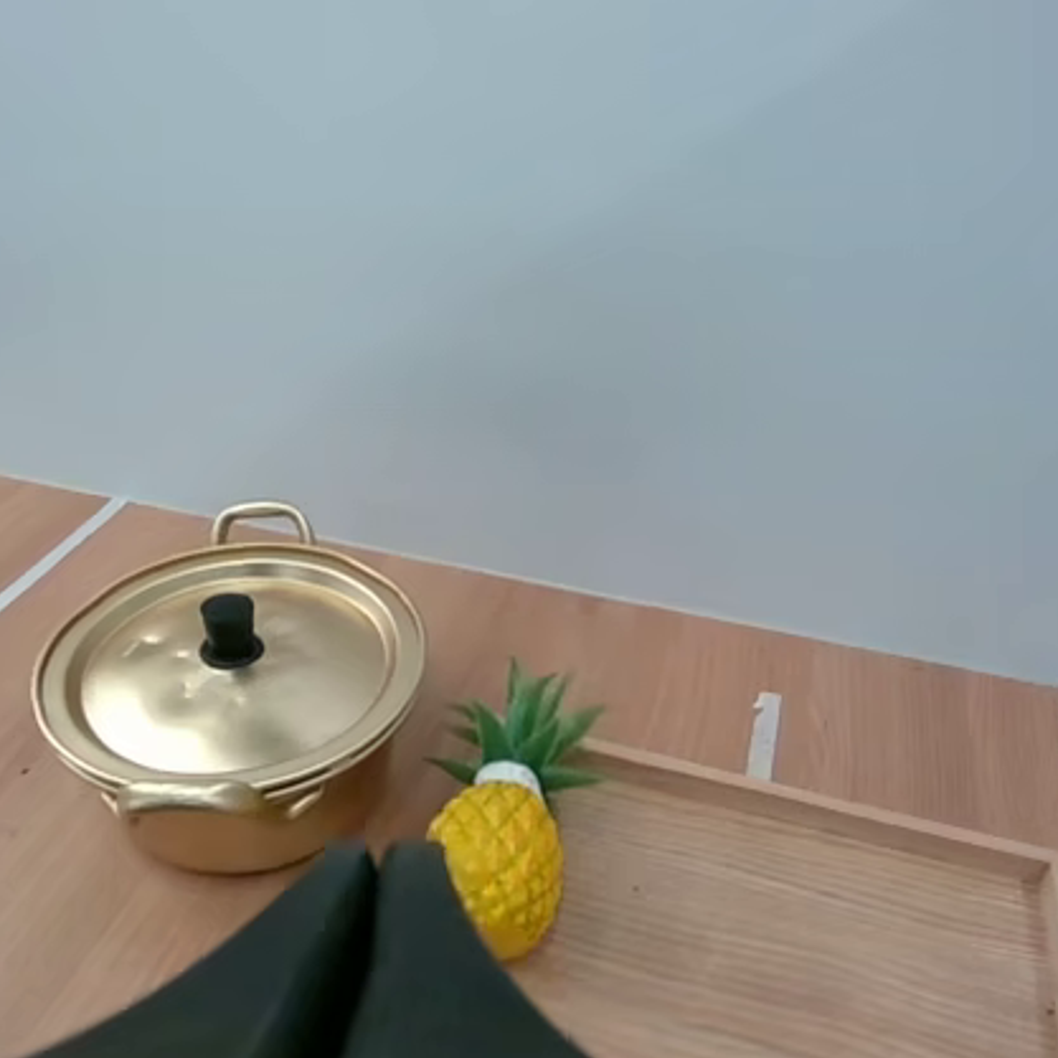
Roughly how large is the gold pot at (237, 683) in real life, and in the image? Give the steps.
Actual size ≈ 16.5 cm
Edges: (140, 573), (362, 821)
Size in the image = √((362 − 140)² + (821 − 573)²) = 333 px
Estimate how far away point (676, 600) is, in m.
0.593
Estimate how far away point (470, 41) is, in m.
0.444
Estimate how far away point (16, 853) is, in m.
0.438
